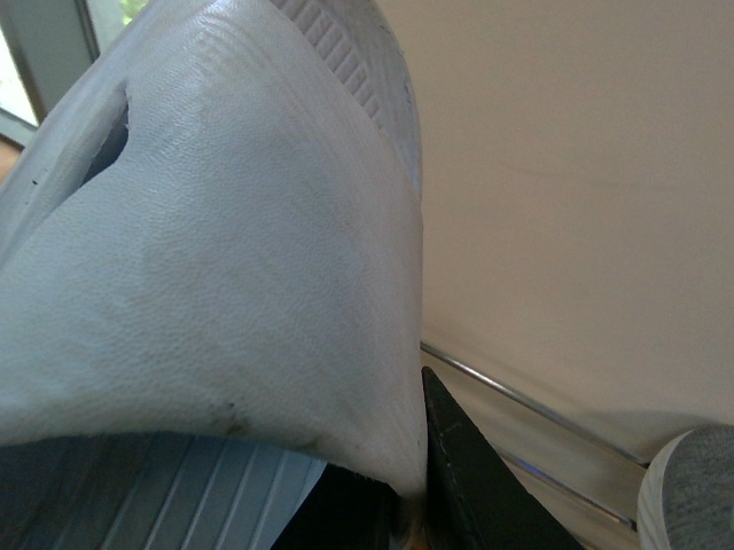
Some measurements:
How far off is the spot at pixel (322, 214) from whoever took this picture, in cm? Just the number.
Answer: 7.0
How far off is the spot at pixel (694, 205) from whoever took this picture, in cm? Just the number.
Answer: 29.3
How far off is the spot at pixel (383, 287) from whoever took this picture, in cm? Just the number.
Answer: 7.4
